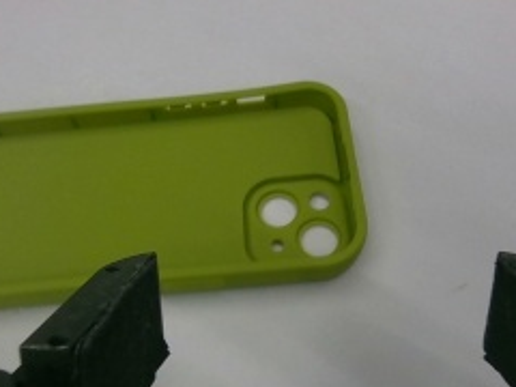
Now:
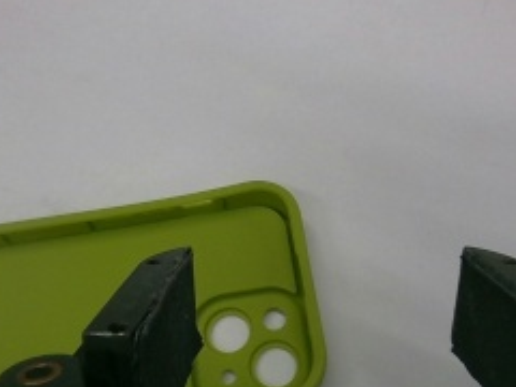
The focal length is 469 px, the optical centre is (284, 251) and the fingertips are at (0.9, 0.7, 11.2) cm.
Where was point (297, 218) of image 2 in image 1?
[345, 118]
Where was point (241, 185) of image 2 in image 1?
[293, 85]
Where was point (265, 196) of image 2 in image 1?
[315, 97]
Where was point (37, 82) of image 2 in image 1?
out of view
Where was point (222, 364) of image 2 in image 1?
[271, 235]
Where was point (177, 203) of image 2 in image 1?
[232, 97]
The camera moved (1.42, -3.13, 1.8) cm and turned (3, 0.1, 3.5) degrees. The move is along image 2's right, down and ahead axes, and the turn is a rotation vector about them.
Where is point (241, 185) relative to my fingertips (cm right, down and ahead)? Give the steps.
Match in image 1: (293, 85)
Lens distortion: small
With the camera's turn undone = (293, 85) rotated by (-3, -0.1, -3.5) degrees = (283, 112)
Disparity in y = 112 − 185 = -73 px
Pixels from centre = 112 − 251 = -139 px
Depth = (focal length × move down − pixels from centre × move ahead) / disparity = (469 × (-3.13) − (-139) × 1.8) / (-73) = (-1467.97 − (-250.2)) / (-73) = -1217.77 / (-73) = 16.7 cm
Right of the camera = (x − centre x) × depth / focal length = (241 − 284) × 16.7 / 469 = -1.5 cm
Down from the camera = (y − centre y) × depth / focal length = (185 − 251) × 16.7 / 469 = -2.4 cm
From the fingertips = (right, down, depth) − fingertips = (-1.5, -2.4, 16.7) − (0.9, 0.7, 11.2) = (-2.4, -3.1, 5.5) cm
Would closing now pinch that exact spot? no
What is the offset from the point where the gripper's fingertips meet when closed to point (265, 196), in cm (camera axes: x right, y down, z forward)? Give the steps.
Match in image 1: (315, 97)
Lens distortion: small
With the camera's turn undone = (315, 97) rotated by (-3, -0.1, -3.5) degrees = (305, 122)
Disparity in y = 122 − 196 = -74 px
Pixels from centre = 122 − 251 = -129 px
Depth = (focal length × move down − pixels from centre × move ahead) / disparity = (469 × (-3.13) − (-129) × 1.8) / (-74) = (-1467.97 − (-232.2)) / (-74) = -1235.77 / (-74) = 16.7 cm
Right of the camera = (x − centre x) × depth / focal length = (265 − 284) × 16.7 / 469 = -0.7 cm
Down from the camera = (y − centre y) × depth / focal length = (196 − 251) × 16.7 / 469 = -2.0 cm
From the fingertips = (right, down, depth) − fingertips = (-0.7, -2.0, 16.7) − (0.9, 0.7, 11.2) = (-1.6, -2.7, 5.5) cm
Would closing now pinch that exact spot? no
